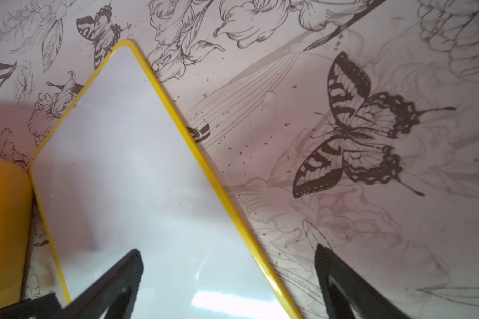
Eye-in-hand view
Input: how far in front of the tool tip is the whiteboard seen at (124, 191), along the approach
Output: Approx. 8.1 centimeters
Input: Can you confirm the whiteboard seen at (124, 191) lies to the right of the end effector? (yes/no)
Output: No
